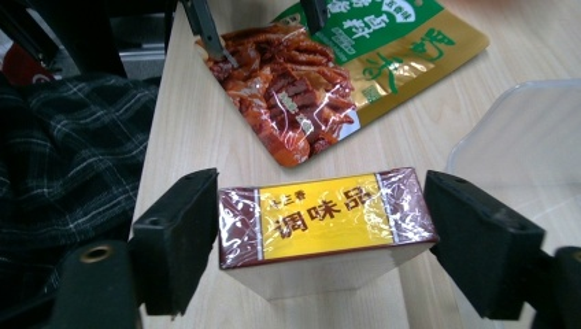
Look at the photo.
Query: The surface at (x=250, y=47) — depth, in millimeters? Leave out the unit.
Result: 272
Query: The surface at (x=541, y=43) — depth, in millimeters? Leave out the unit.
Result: 286
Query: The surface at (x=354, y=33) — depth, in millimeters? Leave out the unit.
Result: 282
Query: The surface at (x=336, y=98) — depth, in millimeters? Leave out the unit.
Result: 247
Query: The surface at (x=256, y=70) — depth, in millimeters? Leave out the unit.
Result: 259
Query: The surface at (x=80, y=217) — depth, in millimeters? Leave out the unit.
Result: 241
